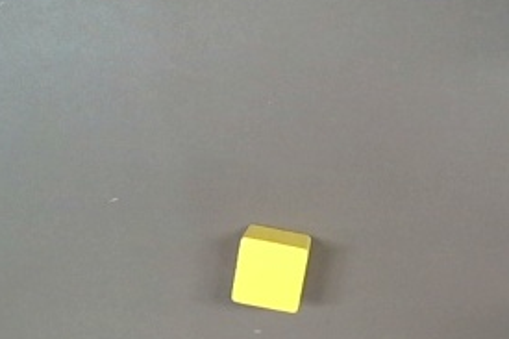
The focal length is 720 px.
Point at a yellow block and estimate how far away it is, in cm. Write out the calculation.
Pixel: (273, 256)
Edges: (238, 262), (303, 274)
Apparent size = √((303 - 238)² + (274 - 262)²) = 66 px
Physical size ≈ 4.8 cm
Distance from the camera = focal length × physical size / apparent size = 720 × 4.8 / 66 = 52.4 cm
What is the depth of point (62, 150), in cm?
54.6
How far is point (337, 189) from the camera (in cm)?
55.2
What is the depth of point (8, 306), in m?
0.574
